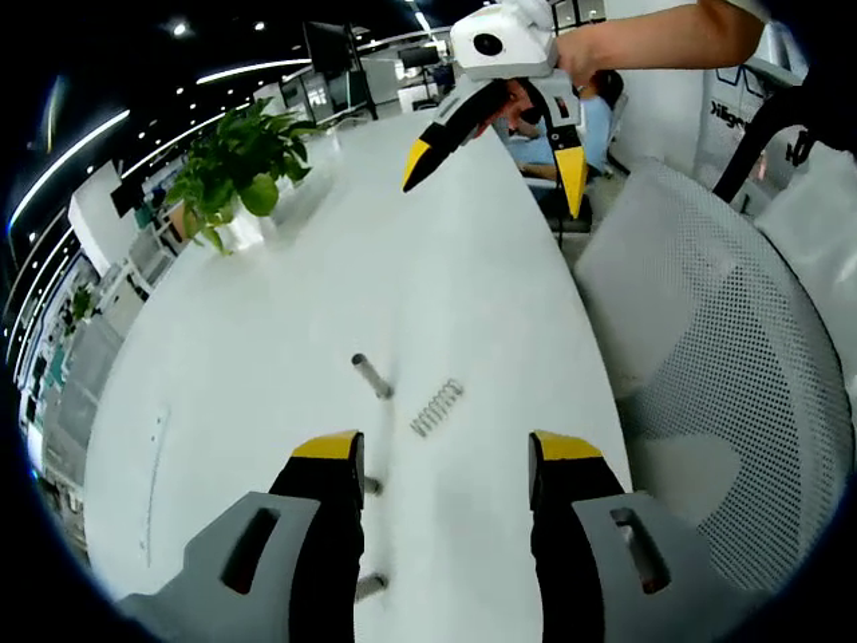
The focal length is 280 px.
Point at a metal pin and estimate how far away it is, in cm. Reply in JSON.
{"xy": [382, 389], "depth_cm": 23.1}
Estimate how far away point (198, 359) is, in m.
0.319
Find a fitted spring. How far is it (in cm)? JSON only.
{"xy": [435, 411], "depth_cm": 22.4}
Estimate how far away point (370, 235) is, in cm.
42.5
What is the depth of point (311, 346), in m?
0.295
